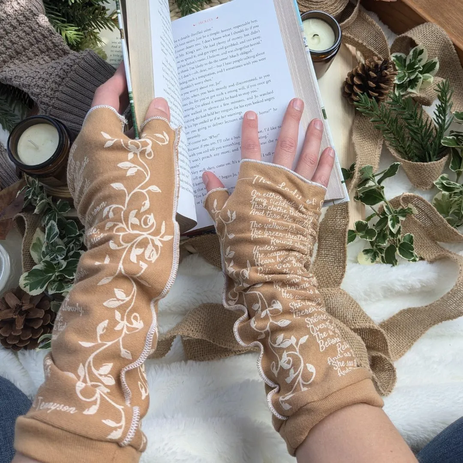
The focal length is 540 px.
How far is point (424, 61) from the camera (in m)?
0.63
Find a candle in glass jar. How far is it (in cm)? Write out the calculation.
Pixel: (37, 144)
Edges: (21, 160), (54, 127)
Apparent span = sqrt((54 - 21)^2 + (160 - 127)^2) = 47 px
Real span ≈ 4.7 cm
Distance from the camera = focal length * real span / apparent span = 540 * 4.7 / 47 = 54.0 cm
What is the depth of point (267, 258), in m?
0.52
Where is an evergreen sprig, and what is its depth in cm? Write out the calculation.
Pixel: (411, 123)
Edges: (356, 106), (444, 132)
Apparent span = sqrt((444 - 356)^2 + (132 - 106)^2) = 92 px
Real span ≈ 10.3 cm
Distance from the camera = focal length * real span / apparent span = 540 * 10.3 / 92 = 60.5 cm
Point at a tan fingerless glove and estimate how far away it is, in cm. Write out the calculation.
Pixel: (283, 299)
Edges: (246, 160), (318, 421)
Apparent span = sqrt((318 - 246)^2 + (421 - 160)^2) = 271 px
Real span ≈ 25.7 cm
Distance from the camera = focal length * real span / apparent span = 540 * 25.7 / 271 = 51.2 cm
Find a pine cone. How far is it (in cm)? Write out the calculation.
Pixel: (370, 80)
Edges: (342, 92), (393, 70)
Apparent span = sqrt((393 - 342)^2 + (92 - 70)^2) = 56 px
Real span ≈ 6.2 cm
Distance from the camera = focal length * real span / apparent span = 540 * 6.2 / 56 = 59.8 cm
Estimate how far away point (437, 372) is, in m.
0.59
